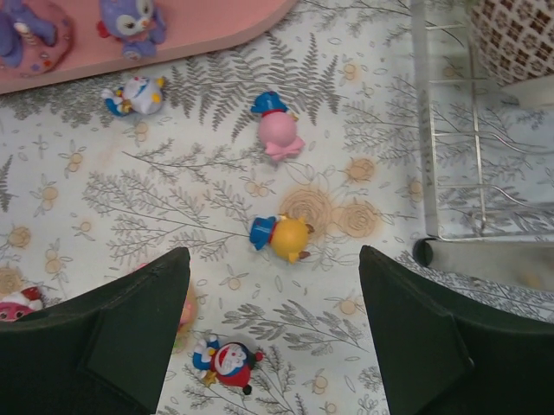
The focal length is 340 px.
[request] In a frame centered on the purple bunny toy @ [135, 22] with image x pointing right, is the x coordinate of the blue hat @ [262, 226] positive or negative?
[reply] Positive.
[request] Sweeping your eyes across the image from right to left, which do you reach first, the glossy pink plastic bear figurine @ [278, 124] or the purple bunny toy?
[reply] The glossy pink plastic bear figurine.
